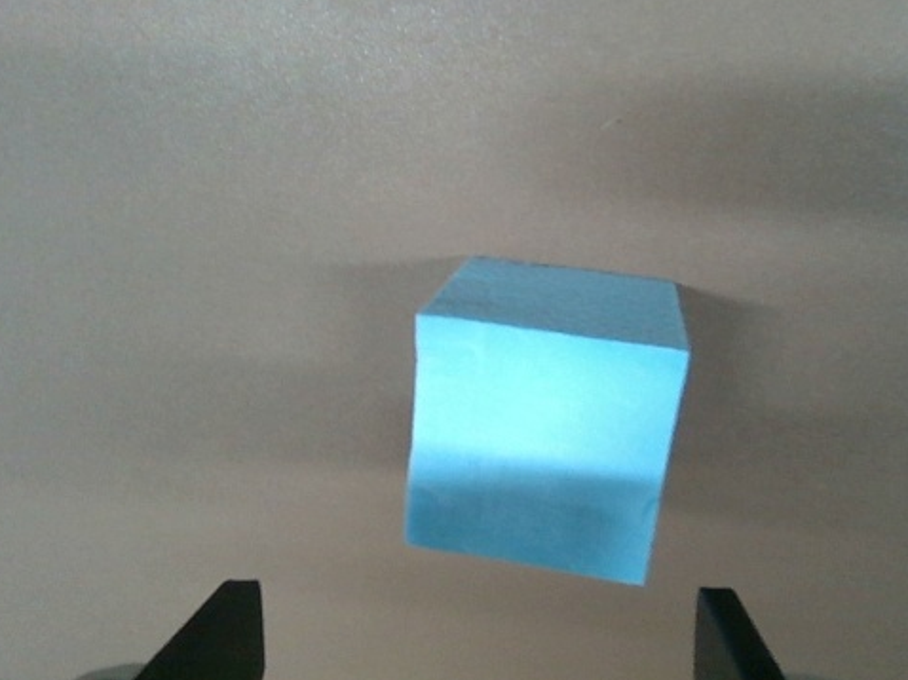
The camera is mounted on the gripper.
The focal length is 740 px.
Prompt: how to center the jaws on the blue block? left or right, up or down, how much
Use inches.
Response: right: 0.6, up: 2.3

